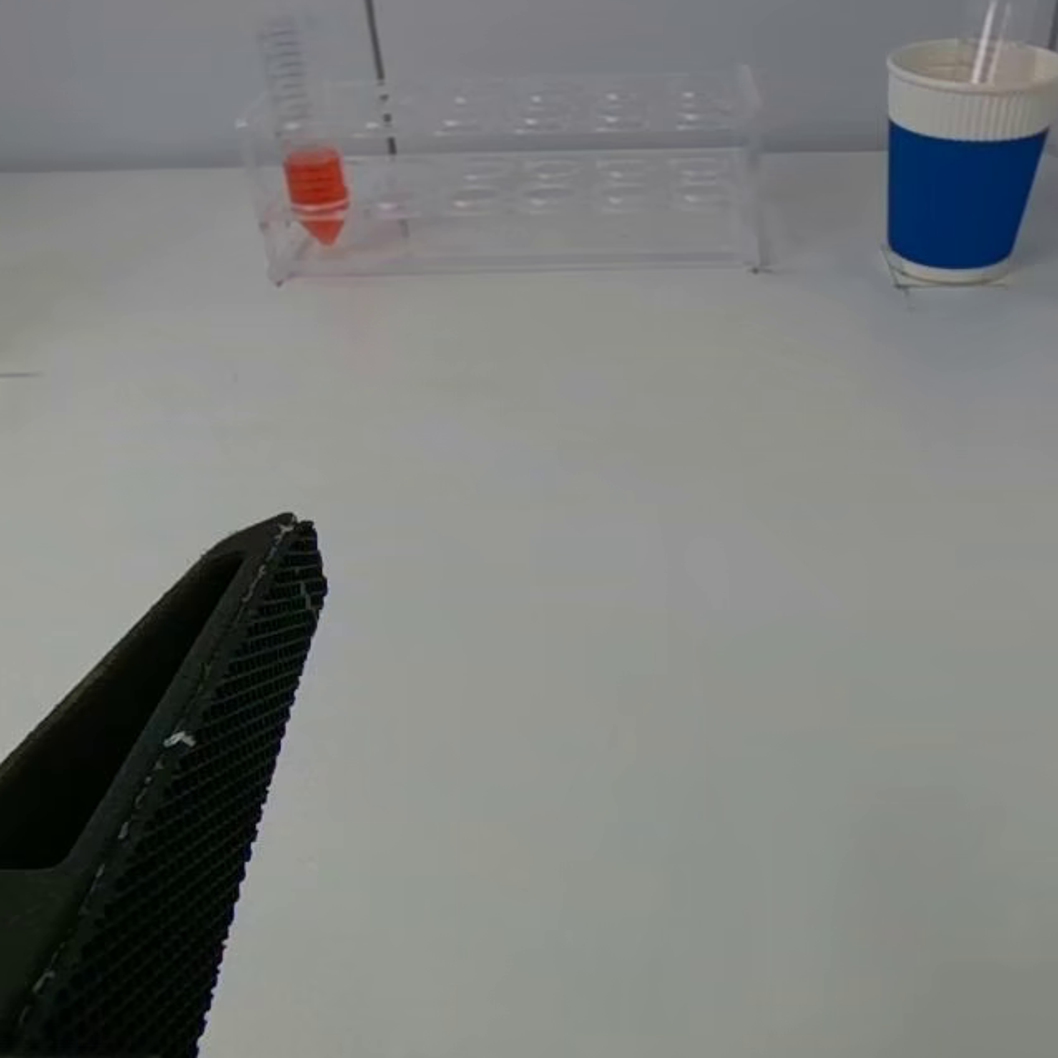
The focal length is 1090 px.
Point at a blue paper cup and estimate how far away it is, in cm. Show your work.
Pixel: (964, 127)
Edge pixels: (977, 281), (979, 84)
Apparent span = √((979 − 977)² + (281 − 84)²) = 197 px
True span ≈ 8.8 cm
Distance from the camera = focal length × true span / apparent span = 1090 × 8.8 / 197 = 48.7 cm
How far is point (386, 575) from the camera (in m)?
0.345
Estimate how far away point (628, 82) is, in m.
0.644
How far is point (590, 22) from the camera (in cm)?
62.4
